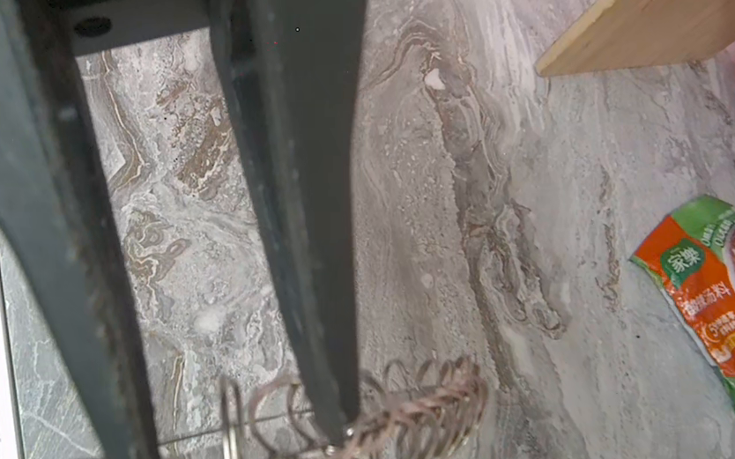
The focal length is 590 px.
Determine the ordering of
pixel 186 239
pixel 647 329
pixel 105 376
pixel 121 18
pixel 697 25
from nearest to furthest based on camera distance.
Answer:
pixel 105 376 → pixel 121 18 → pixel 186 239 → pixel 647 329 → pixel 697 25

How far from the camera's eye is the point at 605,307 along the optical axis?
538mm

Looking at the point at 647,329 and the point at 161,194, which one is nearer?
the point at 161,194

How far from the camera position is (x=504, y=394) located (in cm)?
48.3

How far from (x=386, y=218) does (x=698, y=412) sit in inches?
10.56

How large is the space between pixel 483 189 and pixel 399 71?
0.121 m

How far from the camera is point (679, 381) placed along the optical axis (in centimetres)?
53.8

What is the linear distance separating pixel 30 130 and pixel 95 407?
33 mm

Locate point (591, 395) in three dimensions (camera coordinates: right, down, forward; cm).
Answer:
(15.6, 11.1, 50.7)

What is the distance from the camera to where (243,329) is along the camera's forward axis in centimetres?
42.7

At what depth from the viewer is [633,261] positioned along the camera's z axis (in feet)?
1.842

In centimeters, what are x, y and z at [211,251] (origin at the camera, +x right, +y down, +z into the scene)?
(-12.0, 1.5, 43.5)

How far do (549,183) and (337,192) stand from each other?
50.8 cm

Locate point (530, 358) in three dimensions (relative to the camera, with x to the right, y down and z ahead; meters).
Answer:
(0.113, 0.087, 0.500)

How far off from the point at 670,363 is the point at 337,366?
1.695 feet

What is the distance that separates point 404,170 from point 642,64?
10.98 inches

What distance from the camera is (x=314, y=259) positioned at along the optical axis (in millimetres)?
78

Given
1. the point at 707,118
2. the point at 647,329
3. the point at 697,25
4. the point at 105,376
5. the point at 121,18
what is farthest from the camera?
the point at 707,118

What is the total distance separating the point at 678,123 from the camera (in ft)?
2.079

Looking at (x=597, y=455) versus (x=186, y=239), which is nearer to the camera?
(x=186, y=239)

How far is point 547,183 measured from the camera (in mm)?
560

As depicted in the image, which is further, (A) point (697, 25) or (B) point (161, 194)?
(A) point (697, 25)

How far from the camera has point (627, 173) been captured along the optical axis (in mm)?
594
